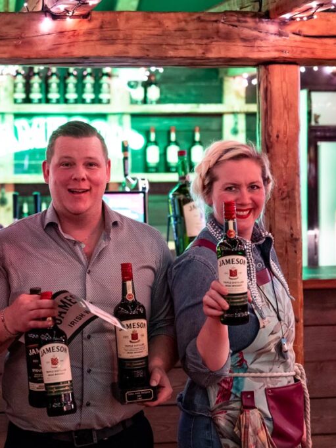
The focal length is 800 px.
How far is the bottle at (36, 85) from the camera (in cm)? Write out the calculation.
Edge pixels: (36, 67), (35, 103)
Real size ~ 22.5 cm
Apparent size = sqrt((36 - 35)**2 + (103 - 67)**2) = 36 px
Distance = focal length * real size / apparent size = 800 * 22.5 / 36 = 500.0 cm
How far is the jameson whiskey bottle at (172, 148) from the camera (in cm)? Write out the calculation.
Edge pixels: (175, 126), (168, 171)
Real size ~ 28.6 cm
Apparent size = sqrt((175 - 168)**2 + (171 - 126)**2) = 46 px
Distance = focal length * real size / apparent size = 800 * 28.6 / 46 = 497.4 cm
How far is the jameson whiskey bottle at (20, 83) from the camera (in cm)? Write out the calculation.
Edge pixels: (19, 67), (19, 103)
Real size ~ 22.8 cm
Apparent size = 103 - 67 = 36 px
Distance = focal length * real size / apparent size = 800 * 22.8 / 36 = 506.7 cm
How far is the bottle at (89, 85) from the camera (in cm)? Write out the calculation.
Edge pixels: (88, 68), (88, 103)
Real size ~ 22.4 cm
Apparent size = 103 - 68 = 35 px
Distance = focal length * real size / apparent size = 800 * 22.4 / 35 = 512.0 cm
